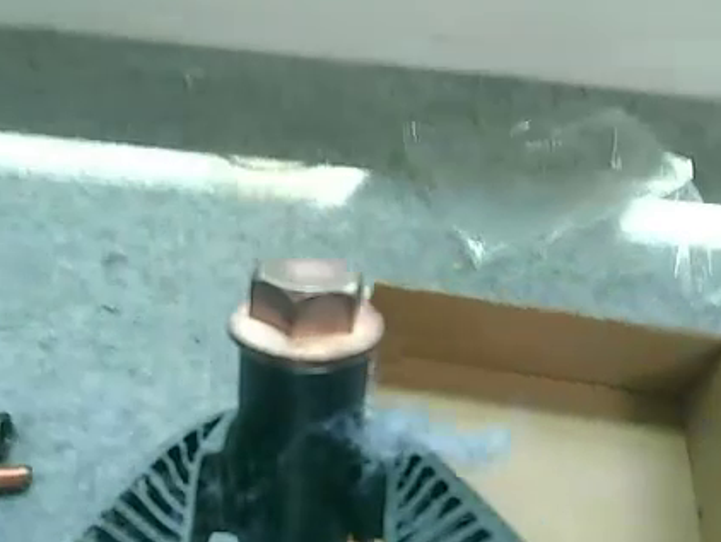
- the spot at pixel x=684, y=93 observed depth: 475 mm
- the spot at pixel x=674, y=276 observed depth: 382 mm
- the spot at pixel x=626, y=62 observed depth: 462 mm
